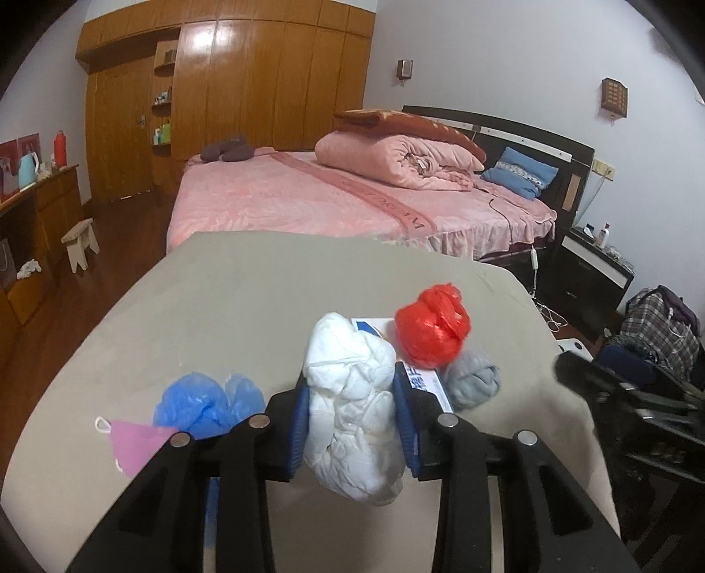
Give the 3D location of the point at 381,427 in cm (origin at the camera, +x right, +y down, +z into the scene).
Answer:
(1.1, 4.8, 9.4)

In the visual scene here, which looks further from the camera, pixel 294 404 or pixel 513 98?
pixel 513 98

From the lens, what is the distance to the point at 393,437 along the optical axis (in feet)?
0.308

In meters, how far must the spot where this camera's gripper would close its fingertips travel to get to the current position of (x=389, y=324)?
0.097

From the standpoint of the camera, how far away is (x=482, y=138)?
5.389 ft

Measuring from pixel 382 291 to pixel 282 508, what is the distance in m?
0.248

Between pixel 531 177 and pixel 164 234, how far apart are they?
2533 millimetres

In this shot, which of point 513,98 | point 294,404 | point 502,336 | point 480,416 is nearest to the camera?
point 294,404

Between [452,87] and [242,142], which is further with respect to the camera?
[452,87]

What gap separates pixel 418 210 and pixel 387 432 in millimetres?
835

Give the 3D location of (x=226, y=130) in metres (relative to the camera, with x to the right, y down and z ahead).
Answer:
(-1.350, -1.820, 2.242)

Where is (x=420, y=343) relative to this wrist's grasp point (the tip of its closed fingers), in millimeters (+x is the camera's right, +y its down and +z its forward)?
(46, -6, 45)

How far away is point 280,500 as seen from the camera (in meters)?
0.126

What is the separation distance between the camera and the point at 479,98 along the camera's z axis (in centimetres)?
155.4

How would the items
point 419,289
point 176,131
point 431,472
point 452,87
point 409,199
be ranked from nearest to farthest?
point 431,472
point 419,289
point 409,199
point 452,87
point 176,131

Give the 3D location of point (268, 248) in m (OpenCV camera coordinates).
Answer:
(-0.120, -0.074, 0.369)

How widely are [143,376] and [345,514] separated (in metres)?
0.193

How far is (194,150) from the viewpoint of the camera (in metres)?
2.186

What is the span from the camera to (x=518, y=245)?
111.5 cm

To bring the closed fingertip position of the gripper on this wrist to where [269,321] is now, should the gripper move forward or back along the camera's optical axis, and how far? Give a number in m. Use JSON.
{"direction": "forward", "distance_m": 0.123}

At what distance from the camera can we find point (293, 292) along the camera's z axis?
0.972ft

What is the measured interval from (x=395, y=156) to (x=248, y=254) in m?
0.826

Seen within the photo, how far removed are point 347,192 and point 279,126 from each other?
2429mm

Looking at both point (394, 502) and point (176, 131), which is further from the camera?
point (176, 131)

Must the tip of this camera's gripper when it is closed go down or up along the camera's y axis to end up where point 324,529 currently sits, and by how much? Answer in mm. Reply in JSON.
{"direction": "down", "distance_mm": 98}

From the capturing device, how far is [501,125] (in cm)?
147.6

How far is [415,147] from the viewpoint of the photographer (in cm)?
96.9
